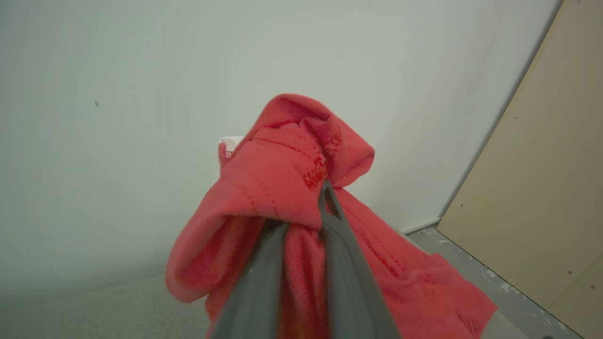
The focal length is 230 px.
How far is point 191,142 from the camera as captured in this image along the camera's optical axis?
42.1cm

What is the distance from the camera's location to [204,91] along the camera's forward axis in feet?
1.295

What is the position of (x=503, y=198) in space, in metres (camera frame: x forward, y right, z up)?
(1.056, 0.971, -0.097)

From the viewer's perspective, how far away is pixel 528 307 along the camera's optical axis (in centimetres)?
94.4

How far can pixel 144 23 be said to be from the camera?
0.312 m

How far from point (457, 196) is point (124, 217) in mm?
1445

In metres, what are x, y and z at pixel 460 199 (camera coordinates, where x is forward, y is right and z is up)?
(1.219, 0.871, -0.115)

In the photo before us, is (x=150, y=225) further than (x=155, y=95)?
Yes

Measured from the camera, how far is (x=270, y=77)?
0.444 m

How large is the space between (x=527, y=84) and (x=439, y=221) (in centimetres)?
78.8

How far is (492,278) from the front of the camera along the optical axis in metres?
1.066

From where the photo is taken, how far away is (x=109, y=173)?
373 millimetres

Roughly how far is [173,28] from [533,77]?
4.252ft

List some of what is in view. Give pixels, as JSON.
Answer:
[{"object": "garment", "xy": [282, 188]}]

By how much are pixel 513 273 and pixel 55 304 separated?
159.1 cm

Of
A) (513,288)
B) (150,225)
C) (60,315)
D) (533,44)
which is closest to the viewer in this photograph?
(60,315)

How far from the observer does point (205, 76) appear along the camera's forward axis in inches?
15.17

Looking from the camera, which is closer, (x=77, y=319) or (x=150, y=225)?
(x=77, y=319)
